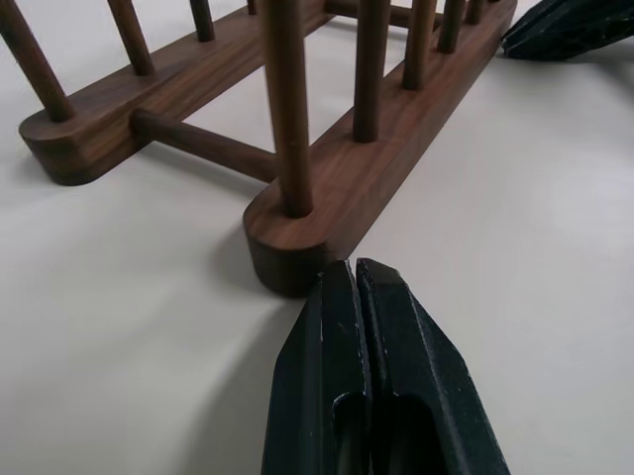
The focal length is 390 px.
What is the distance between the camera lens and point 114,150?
0.150m

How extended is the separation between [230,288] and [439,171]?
90mm

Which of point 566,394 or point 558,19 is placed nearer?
point 566,394

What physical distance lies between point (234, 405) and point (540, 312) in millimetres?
84

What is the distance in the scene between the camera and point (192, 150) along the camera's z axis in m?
0.139

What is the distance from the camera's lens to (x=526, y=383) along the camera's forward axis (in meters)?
0.093

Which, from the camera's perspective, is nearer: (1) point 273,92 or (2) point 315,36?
(1) point 273,92

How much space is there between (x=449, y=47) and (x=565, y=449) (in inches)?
5.97

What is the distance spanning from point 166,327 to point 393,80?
0.384 ft

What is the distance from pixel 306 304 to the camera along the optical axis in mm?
80

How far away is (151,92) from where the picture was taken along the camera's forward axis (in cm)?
15.7

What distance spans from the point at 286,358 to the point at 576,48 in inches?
9.04

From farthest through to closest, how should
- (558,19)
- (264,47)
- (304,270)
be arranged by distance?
1. (558,19)
2. (304,270)
3. (264,47)

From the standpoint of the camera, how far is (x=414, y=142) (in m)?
0.132

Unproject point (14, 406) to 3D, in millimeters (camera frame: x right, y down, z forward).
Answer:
(-71, 40, 91)

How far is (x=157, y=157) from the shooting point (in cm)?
15.6

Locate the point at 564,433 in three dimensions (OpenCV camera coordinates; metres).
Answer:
(0.055, 0.044, 0.085)

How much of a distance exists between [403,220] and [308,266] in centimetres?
4.8

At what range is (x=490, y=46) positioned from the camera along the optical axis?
0.197m

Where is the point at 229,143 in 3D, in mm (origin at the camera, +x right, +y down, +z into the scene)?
(-29, -31, 128)

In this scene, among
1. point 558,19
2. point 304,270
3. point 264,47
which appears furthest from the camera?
point 558,19

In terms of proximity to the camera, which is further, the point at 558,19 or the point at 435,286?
the point at 558,19

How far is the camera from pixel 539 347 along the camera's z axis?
0.324 ft
